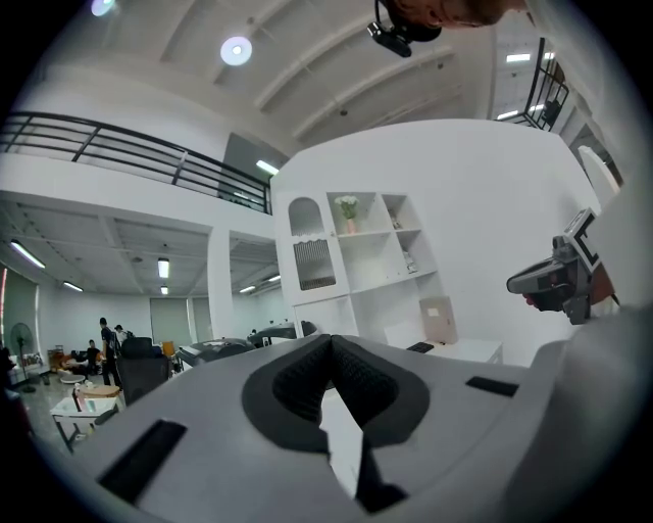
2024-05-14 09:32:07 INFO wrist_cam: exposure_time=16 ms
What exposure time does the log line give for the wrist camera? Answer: 16 ms
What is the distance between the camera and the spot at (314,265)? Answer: I'd estimate 0.78 m.
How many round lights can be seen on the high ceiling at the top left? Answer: Two
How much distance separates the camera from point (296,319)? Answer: Roughly 0.69 m.
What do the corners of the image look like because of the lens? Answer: Dark, with a rounded edge
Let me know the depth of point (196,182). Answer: Maybe 1.68 m.
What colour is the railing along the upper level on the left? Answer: Black
